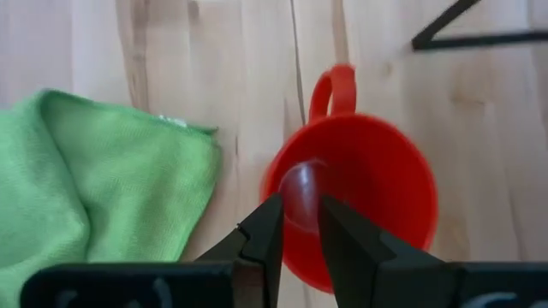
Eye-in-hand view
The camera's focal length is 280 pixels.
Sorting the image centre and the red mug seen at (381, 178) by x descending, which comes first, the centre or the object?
the object

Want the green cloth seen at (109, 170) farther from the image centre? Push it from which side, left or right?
right

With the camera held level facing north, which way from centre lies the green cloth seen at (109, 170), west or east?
west

